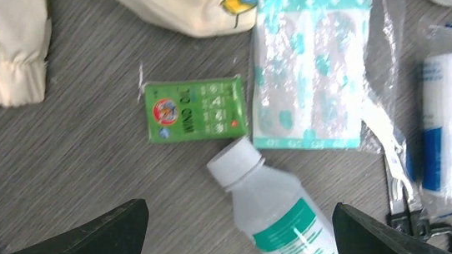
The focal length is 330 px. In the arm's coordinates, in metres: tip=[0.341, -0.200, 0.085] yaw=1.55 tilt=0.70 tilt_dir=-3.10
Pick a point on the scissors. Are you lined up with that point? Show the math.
Scissors: at (407, 218)
Going straight down, the gripper lands at: (242, 190)
Gap right in the picture: about 0.109 m
Gap up in the picture: about -0.025 m
Picture right, in the arm's axes = (cos(yaw), sin(yaw)) = (cos(1.55), sin(1.55)) = (0.021, 1.000)
Picture up, in the arm's axes = (-sin(yaw), cos(yaw)) = (-1.000, 0.021)
Move = gap right * picture right + gap up * picture up = 0.109 * (0.021, 1.000) + (-0.025) * (-1.000, 0.021) = (0.027, 0.108) m
Goal = tip + move = (0.341, -0.200) + (0.027, 0.108) = (0.368, -0.092) m
Distance to move = sqrt(0.027^2 + 0.108^2) = 0.111 m
Lined up (within 0.02 m)? 0.111 >= 0.02, so no
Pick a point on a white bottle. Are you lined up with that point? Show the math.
White bottle: at (278, 215)
Going straight down, the gripper lands at: (242, 190)
Gap right in the picture: about 0.020 m
Gap up in the picture: about -0.012 m
Picture right, in the arm's axes = (cos(yaw), sin(yaw)) = (cos(1.55), sin(1.55)) = (0.021, 1.000)
Picture up, in the arm's axes = (-sin(yaw), cos(yaw)) = (-1.000, 0.021)
Move = gap right * picture right + gap up * picture up = 0.020 * (0.021, 1.000) + (-0.012) * (-1.000, 0.021) = (0.012, 0.020) m
Goal = tip + move = (0.341, -0.200) + (0.012, 0.020) = (0.353, -0.180) m
Distance to move = sqrt(0.012^2 + 0.020^2) = 0.023 m
Lined up (within 0.02 m)? 0.023 >= 0.02, so no
